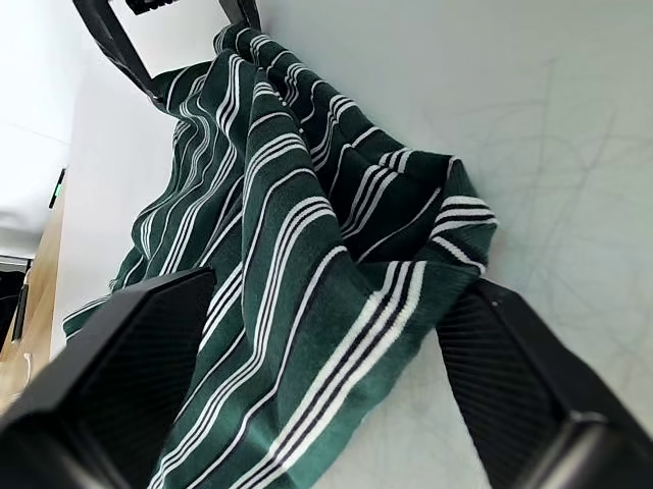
Q1. What distance is the striped hem at (x=407, y=295) from the camera at? No need to be exact.
A1. 77 millimeters.

Q2. Say the depth of pixel (x=553, y=180). No need to be exact.
A2. 103 millimeters.

Q3. What's the length of the vector from the striped hem at (x=407, y=295) to pixel (x=385, y=237)? No need to be exact.
A3. 46 millimeters.

Q4. What's the spatial distance between pixel (x=182, y=220) and pixel (x=454, y=159)? No need to be exact.
A4. 168 millimeters.

Q5. From the camera's viewpoint, is pixel (x=248, y=151) closer in than pixel (x=182, y=220)? True or false?
A5. True.

Q6. distance camera pixel (x=597, y=281)
No need to be exact.
A6. 92 millimeters.

Q7. From where the camera stands, is pixel (x=454, y=159) or pixel (x=213, y=130) closer?
A7. Pixel (x=454, y=159).

